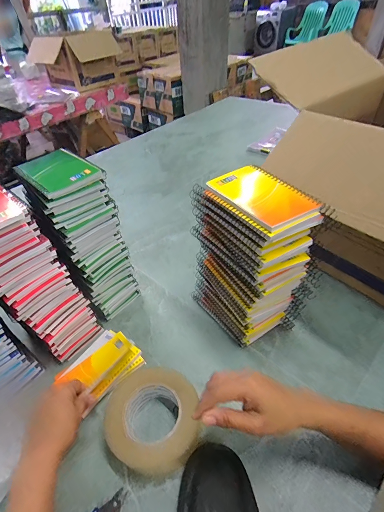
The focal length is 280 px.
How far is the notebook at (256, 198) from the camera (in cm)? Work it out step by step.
Endpoints: (206, 183), (320, 207)
Actual size ≈ 14.7 cm
Size in pixels = √((320 - 206)² + (207 - 183)²) = 116 px
Depth = focal length · actual size / size in pixels = 280 · 14.7 / 116 = 35.5 cm
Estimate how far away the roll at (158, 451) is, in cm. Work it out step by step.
Endpoints: (152, 367), (152, 477)
Actual size ≈ 15.4 cm
Size in pixels = 477 - 367 = 110 px
Depth = focal length · actual size / size in pixels = 280 · 15.4 / 110 = 39.2 cm
